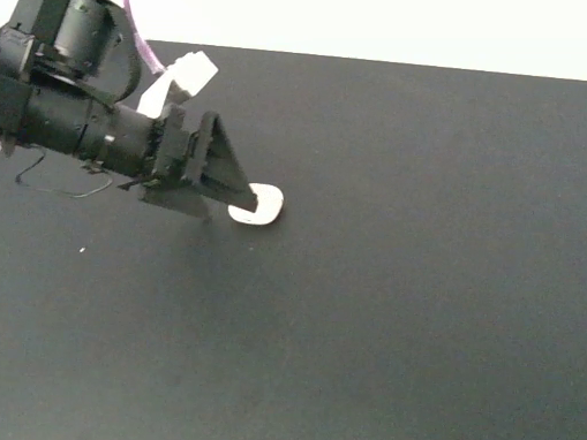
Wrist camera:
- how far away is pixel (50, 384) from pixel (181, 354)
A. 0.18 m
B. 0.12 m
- B
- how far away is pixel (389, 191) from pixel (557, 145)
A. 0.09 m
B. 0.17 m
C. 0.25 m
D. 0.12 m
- B
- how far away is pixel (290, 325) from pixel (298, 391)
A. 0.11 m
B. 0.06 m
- B
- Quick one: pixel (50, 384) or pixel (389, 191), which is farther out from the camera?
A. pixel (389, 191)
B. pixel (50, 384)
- A
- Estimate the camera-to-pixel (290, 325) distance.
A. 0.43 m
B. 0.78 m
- A
